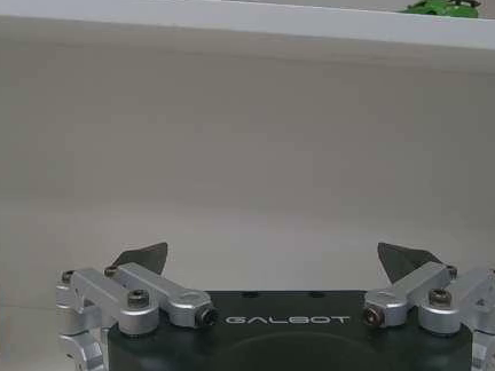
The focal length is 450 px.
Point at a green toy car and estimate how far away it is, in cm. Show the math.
Pixel: (441, 6)
Edges: (412, 4), (478, 8)
Apparent span = sqrt((478 - 412)**2 + (8 - 4)**2) = 66 px
True span ~ 4.7 cm
Distance from the camera = focal length * true span / apparent span = 450 * 4.7 / 66 = 32.0 cm
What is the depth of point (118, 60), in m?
0.52
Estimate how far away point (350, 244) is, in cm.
54.3
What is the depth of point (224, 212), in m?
0.54
